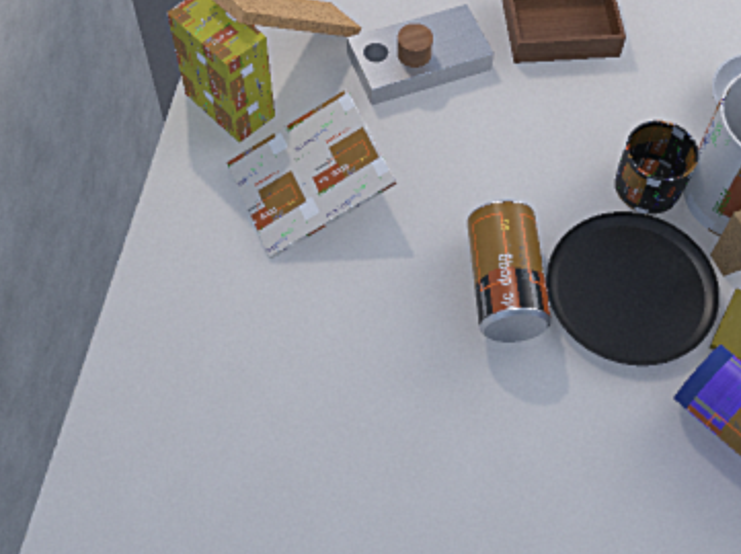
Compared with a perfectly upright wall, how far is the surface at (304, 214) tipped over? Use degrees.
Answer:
About 68°
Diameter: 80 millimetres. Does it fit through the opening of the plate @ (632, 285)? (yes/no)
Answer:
Yes
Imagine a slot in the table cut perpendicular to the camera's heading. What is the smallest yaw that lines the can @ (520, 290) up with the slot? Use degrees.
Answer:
About 87°
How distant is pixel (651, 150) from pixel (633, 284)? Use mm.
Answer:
About 152 millimetres
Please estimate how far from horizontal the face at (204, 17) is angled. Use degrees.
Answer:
About 0°
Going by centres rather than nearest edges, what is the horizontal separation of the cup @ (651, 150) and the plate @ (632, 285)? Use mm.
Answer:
About 126 millimetres
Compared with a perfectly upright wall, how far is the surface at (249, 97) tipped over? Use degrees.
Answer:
About 0°
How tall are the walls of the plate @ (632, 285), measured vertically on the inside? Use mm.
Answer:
About 9 millimetres
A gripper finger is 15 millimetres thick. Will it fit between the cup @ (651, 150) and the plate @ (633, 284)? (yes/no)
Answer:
No
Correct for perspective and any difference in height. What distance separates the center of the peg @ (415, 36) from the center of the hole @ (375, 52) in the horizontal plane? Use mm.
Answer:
About 41 millimetres
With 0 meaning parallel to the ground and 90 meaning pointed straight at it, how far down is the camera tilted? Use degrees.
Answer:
About 62°
